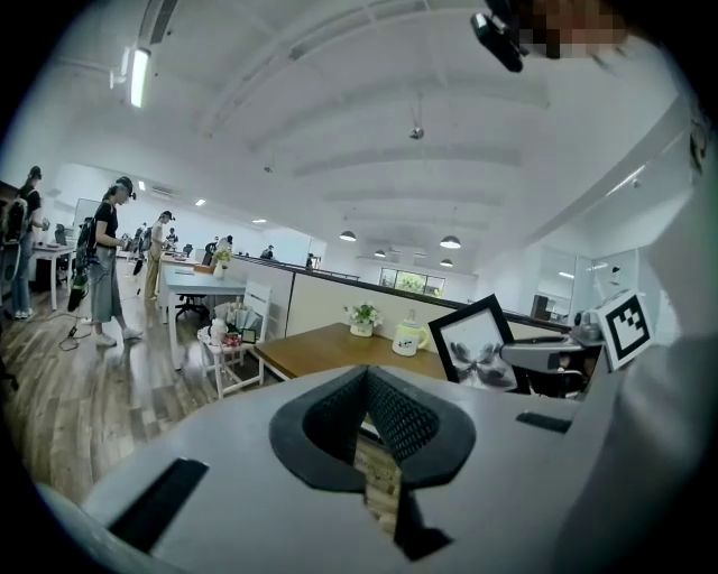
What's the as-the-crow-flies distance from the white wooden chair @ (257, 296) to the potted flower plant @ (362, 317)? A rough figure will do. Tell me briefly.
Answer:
That's roughly 37 inches.
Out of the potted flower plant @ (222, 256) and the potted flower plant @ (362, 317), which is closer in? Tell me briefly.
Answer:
The potted flower plant @ (362, 317) is closer.
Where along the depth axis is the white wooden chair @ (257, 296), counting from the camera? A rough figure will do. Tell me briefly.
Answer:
Roughly 49 inches.
